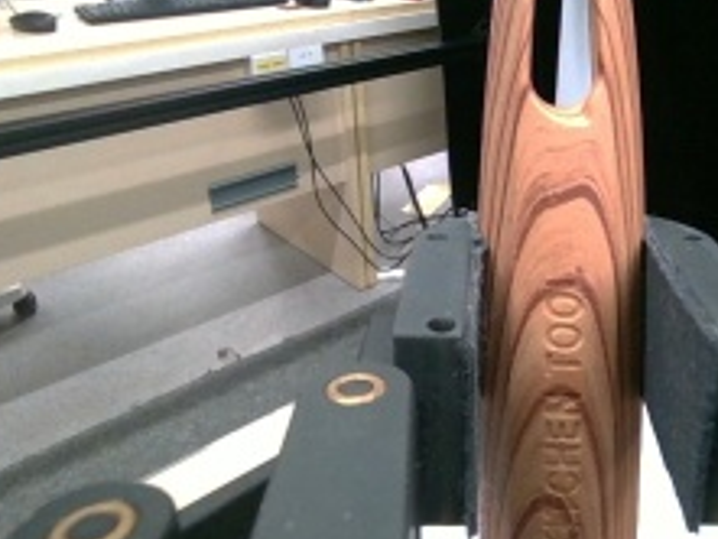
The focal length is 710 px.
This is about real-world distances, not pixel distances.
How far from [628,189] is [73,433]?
1.608m

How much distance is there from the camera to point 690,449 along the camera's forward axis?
0.253 ft

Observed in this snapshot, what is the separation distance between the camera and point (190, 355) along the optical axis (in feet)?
5.679

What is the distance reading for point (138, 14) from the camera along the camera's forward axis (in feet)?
5.029

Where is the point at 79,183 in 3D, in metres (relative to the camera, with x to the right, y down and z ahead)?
(-0.516, -0.166, 1.429)

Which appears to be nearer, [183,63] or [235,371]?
[183,63]

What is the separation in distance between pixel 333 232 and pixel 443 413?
1838 millimetres

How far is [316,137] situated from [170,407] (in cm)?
66.8

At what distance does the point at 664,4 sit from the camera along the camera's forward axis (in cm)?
114.5

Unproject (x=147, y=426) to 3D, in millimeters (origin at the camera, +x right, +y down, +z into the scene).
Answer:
(-417, 318, 1540)

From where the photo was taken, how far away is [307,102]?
5.284 feet

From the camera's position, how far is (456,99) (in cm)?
150.5

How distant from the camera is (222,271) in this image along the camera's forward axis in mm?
2048

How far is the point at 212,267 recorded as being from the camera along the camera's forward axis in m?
2.064

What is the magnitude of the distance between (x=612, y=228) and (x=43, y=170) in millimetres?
1438

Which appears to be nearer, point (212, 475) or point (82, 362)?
point (212, 475)

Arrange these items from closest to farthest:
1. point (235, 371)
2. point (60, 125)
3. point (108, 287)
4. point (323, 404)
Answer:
point (323, 404)
point (60, 125)
point (235, 371)
point (108, 287)

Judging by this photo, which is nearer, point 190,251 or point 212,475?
point 212,475

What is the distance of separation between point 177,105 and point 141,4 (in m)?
0.582

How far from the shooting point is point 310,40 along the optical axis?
1505mm

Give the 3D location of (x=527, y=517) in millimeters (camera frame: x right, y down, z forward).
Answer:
(24, 35, 98)

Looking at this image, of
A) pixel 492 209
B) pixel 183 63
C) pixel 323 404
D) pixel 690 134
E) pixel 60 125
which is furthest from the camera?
pixel 183 63

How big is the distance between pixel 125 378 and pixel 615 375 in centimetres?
169.5
